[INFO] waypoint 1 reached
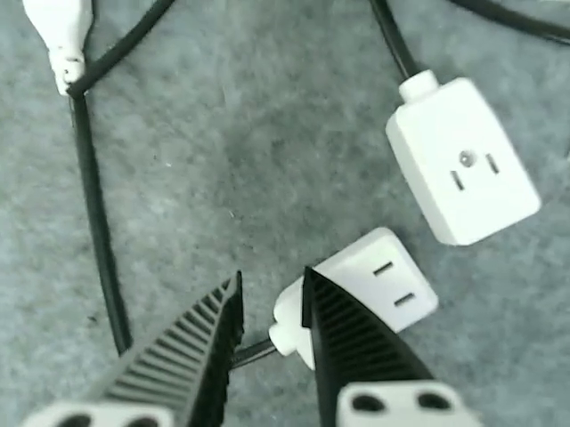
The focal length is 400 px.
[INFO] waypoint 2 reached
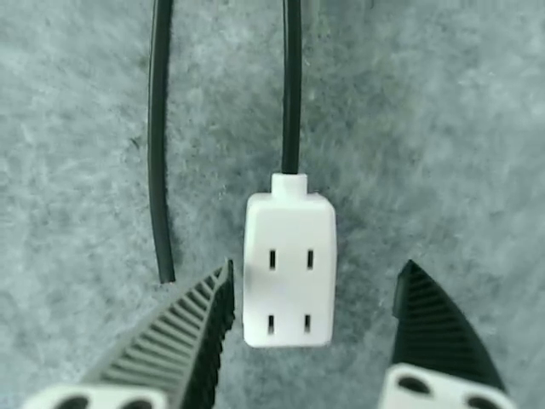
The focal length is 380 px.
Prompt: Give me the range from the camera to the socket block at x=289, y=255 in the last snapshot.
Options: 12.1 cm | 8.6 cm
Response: 12.1 cm

